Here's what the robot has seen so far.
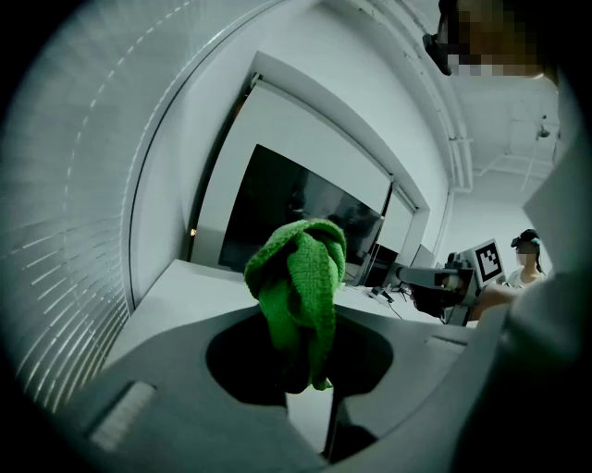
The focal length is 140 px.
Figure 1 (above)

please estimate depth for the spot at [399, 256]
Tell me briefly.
About 61.8 inches from the camera.
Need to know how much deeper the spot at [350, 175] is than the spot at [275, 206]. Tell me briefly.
The spot at [350, 175] is farther by 19.2 inches.
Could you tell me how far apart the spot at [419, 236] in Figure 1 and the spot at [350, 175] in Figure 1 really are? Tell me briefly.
My estimate is 53.7 inches.
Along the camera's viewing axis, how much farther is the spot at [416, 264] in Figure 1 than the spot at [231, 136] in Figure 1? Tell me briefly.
It's 13.2 inches farther away.
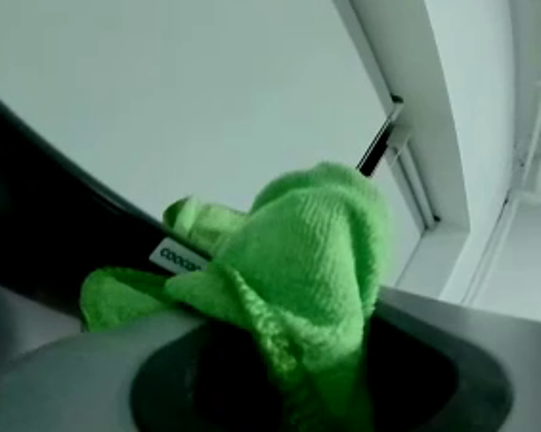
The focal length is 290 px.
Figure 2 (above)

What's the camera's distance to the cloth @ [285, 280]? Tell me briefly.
Close to 3.3 inches.
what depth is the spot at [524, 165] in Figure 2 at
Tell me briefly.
I'd say 73.0 inches.
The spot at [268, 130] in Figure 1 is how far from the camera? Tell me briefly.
The depth is 24.4 inches.
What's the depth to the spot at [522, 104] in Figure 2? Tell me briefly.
I'd estimate 57.6 inches.
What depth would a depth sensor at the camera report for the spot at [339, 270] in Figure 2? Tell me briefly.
I'd say 3.3 inches.
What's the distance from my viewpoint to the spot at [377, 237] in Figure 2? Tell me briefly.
Roughly 3.6 inches.
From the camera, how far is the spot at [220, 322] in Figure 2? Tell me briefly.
3.5 inches or so.
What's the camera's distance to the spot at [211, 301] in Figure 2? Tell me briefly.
The depth is 3.5 inches.
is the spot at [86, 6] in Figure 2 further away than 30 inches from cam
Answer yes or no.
No
